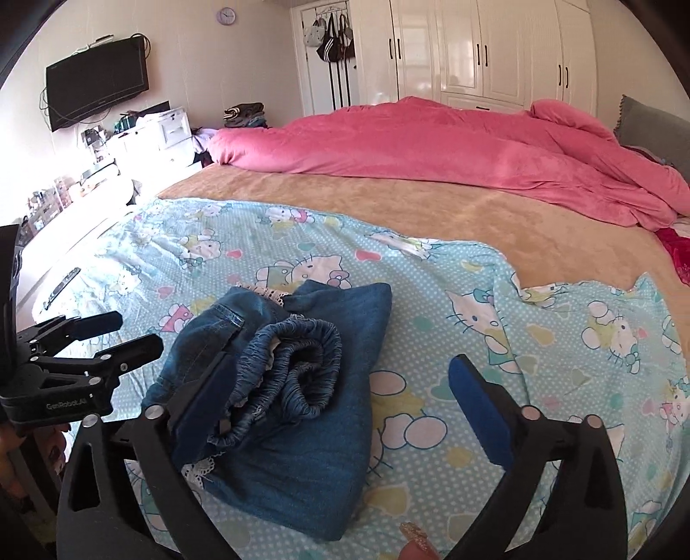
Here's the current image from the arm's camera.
[request] Estimate how far from the lens the surface at [358, 136] is. Use centimetres. Format: JSON
[reply] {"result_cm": 60.3}
[request] Say which is more distant from the camera: the tan blanket seen at [388, 210] or the surface at [465, 125]. Format: JSON
[reply] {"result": "surface at [465, 125]"}
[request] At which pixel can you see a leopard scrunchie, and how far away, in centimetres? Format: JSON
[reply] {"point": null, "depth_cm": null}
